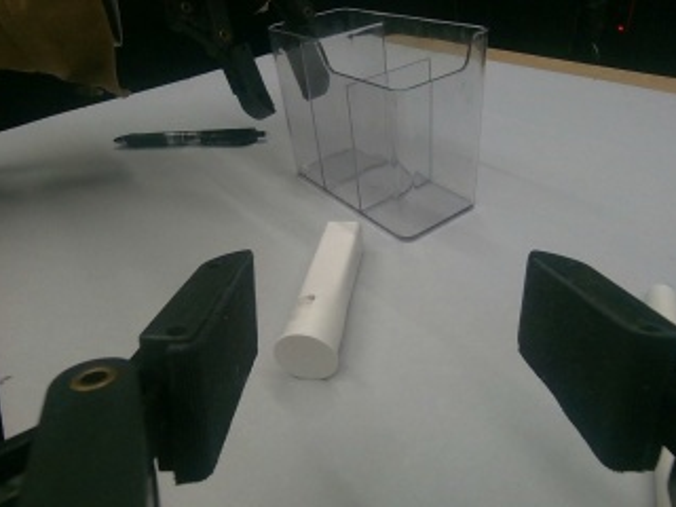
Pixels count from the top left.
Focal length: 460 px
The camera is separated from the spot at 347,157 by 267 millimetres.
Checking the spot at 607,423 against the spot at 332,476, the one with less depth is the spot at 607,423.
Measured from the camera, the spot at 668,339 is 66 millimetres away.
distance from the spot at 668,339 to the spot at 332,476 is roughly 124 millimetres
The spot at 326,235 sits 239 millimetres from the camera.
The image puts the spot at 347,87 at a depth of 235 millimetres.
